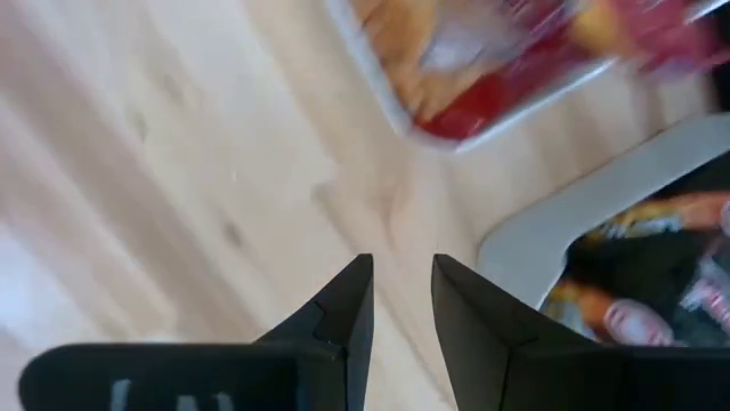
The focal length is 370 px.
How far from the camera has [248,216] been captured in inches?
8.68

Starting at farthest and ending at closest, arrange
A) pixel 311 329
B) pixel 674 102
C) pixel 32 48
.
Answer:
1. pixel 674 102
2. pixel 32 48
3. pixel 311 329

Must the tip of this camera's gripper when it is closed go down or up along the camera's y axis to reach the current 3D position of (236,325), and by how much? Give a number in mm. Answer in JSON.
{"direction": "down", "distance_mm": 57}

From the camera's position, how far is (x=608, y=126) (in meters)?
0.228

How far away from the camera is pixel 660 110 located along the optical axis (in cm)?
22.8

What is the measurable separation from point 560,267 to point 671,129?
13.4 centimetres

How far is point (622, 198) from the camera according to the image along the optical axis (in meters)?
0.198

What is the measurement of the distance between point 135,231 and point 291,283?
0.096m

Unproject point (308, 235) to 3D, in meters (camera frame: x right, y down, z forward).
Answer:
(-0.037, 0.017, 0.227)

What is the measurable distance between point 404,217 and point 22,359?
253mm

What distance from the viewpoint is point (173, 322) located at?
0.760ft

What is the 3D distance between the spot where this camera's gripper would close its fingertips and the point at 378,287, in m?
0.135

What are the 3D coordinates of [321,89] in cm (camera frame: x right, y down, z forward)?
(-2.7, -6.6, 20.7)

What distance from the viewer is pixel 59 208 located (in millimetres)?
208

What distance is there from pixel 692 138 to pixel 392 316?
8.16 inches

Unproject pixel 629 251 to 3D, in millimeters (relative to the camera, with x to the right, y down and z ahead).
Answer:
(129, 22, 182)

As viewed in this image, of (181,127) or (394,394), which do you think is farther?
(394,394)

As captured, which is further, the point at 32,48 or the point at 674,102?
the point at 674,102

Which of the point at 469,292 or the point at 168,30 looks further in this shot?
the point at 168,30

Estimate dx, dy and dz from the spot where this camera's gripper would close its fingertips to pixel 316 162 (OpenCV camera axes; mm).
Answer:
(-41, -45, 108)

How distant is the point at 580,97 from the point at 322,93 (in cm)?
15.4

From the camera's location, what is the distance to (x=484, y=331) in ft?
0.223

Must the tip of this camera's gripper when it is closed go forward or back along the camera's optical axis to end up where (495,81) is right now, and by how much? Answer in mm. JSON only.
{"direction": "forward", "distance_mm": 22}

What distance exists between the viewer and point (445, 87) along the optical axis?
13.5cm

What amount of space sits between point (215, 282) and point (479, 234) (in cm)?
16.9

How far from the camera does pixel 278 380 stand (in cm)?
3.6

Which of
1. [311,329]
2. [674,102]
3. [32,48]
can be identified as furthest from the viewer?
[674,102]
